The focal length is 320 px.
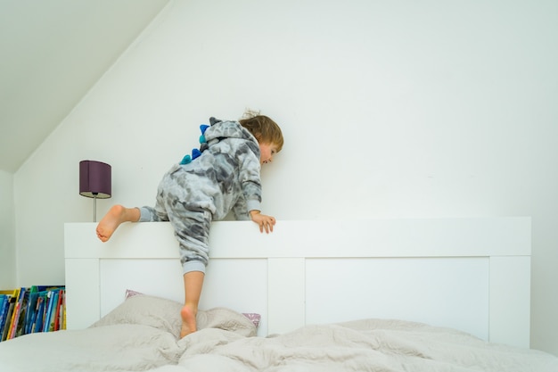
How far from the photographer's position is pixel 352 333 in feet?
2.81

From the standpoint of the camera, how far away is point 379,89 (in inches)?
54.2

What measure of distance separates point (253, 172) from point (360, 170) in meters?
0.49

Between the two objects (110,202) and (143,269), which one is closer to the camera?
(143,269)

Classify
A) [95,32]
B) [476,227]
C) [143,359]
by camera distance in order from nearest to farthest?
[143,359] < [476,227] < [95,32]

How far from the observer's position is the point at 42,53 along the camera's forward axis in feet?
4.02

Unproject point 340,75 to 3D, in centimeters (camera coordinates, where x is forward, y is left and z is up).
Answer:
(139, -27, 48)

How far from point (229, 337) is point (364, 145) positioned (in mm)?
914

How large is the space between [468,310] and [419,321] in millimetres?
170

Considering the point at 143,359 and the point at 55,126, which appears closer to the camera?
the point at 143,359

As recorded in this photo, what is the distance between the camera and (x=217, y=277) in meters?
1.16

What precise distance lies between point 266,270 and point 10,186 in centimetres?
132

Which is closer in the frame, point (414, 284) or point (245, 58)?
point (414, 284)

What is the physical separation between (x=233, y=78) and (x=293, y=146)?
1.36ft

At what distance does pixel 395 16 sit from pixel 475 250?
1.01 meters

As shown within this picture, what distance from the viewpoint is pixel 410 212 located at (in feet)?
4.39

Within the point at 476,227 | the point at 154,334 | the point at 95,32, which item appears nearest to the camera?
the point at 154,334

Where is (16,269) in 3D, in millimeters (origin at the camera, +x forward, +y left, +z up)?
(1521, 1249, -399)

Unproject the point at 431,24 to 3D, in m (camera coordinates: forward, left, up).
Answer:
(1.36, -0.65, 0.69)

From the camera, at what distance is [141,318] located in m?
0.99

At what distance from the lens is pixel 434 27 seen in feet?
4.46

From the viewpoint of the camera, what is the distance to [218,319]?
3.27 feet

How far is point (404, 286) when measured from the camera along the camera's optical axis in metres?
1.11
